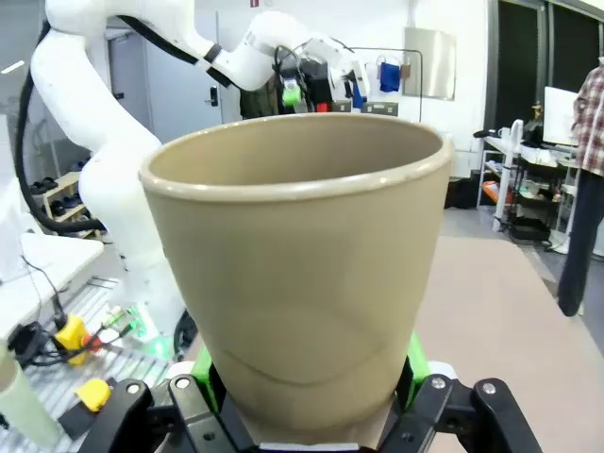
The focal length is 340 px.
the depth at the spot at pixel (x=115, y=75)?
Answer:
3.92 m
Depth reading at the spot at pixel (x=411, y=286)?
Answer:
0.08 m
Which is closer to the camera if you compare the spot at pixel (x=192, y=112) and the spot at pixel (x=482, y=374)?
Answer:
The spot at pixel (x=482, y=374)
